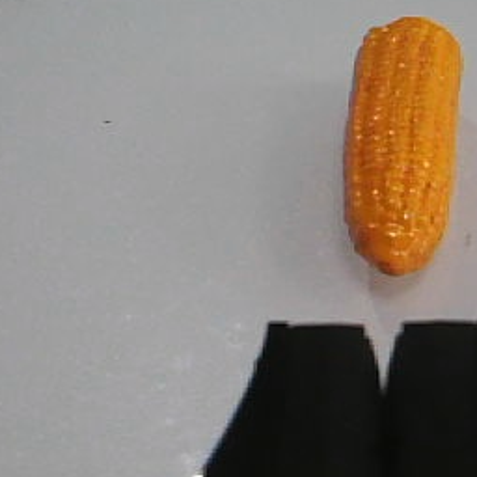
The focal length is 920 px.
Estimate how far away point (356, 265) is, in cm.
34.3
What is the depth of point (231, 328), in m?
0.321
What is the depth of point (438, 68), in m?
0.370
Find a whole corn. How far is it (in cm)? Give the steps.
Position in the image: (403, 144)
Edges: (346, 143), (457, 150)
Apparent span = sqrt((457 - 346)^2 + (150 - 143)^2) = 111 px
Actual span: about 4.2 cm
Distance = focal length * actual span / apparent span = 920 * 4.2 / 111 = 34.8 cm
